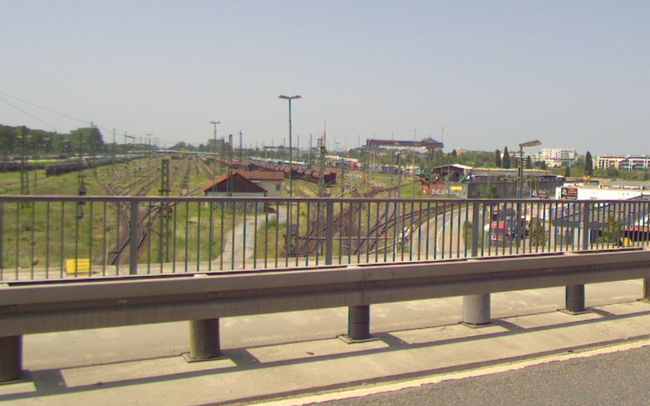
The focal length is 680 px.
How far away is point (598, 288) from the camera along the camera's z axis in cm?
804

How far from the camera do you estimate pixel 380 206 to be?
907cm

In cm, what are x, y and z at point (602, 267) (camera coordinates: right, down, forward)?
(291, 66, 688)

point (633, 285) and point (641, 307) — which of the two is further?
point (633, 285)

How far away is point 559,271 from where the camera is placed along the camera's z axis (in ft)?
21.7

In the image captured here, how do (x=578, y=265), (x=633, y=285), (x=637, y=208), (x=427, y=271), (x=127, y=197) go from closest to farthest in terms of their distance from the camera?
(x=427, y=271)
(x=578, y=265)
(x=127, y=197)
(x=633, y=285)
(x=637, y=208)

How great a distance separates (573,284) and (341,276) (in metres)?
2.89

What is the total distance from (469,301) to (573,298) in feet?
4.55

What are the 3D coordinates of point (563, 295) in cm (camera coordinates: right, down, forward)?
(257, 97, 712)

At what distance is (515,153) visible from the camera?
23.9m

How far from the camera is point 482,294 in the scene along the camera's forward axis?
642cm

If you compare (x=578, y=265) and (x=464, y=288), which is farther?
(x=578, y=265)

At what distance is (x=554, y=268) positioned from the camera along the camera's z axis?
6.65 m

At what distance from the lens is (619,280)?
8.71 metres

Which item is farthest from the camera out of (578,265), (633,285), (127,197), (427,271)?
(633,285)

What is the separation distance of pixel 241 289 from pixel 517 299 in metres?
3.49

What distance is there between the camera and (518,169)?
2387 cm

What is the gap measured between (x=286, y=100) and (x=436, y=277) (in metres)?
28.5

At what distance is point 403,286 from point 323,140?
55001 mm

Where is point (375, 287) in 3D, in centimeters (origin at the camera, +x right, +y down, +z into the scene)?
(43, 68, 574)

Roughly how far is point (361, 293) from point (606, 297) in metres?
3.44

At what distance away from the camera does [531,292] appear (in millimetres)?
7797

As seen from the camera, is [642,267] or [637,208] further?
[637,208]
